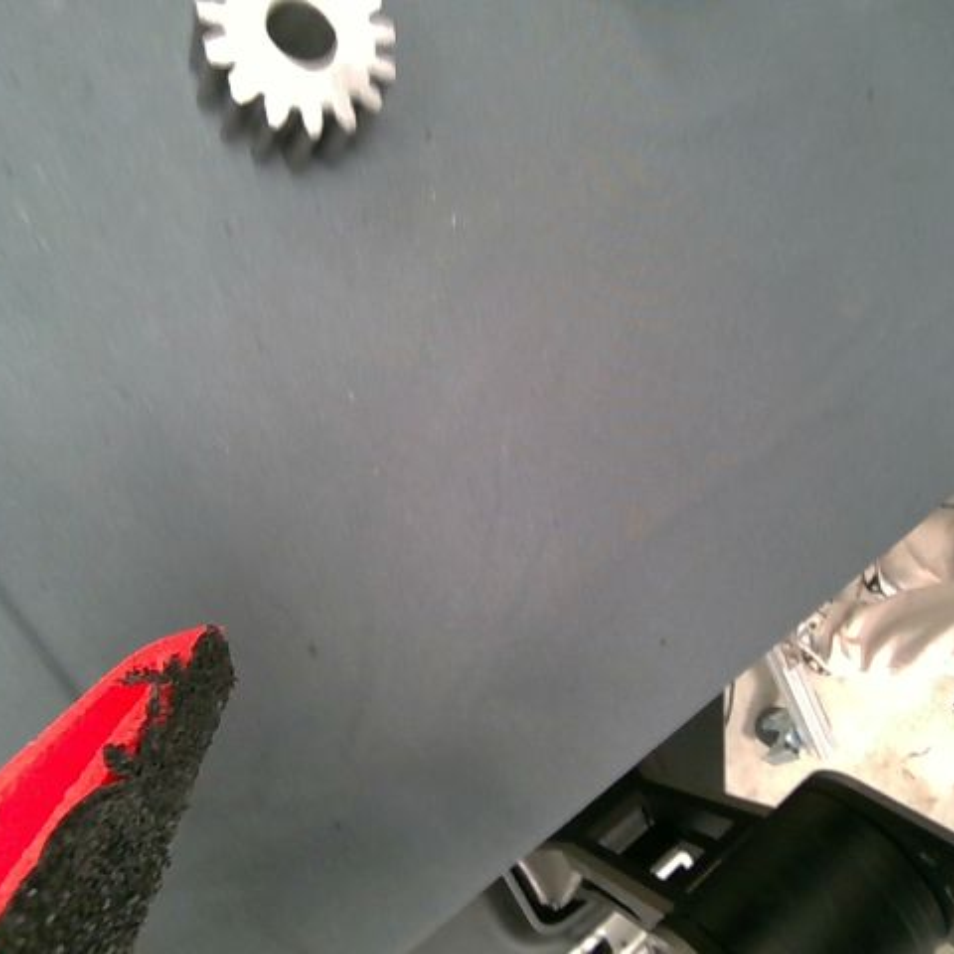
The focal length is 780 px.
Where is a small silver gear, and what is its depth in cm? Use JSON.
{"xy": [305, 88], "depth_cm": 16.4}
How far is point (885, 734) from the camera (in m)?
1.607
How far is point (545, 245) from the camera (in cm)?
21.9
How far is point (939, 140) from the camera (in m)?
0.293
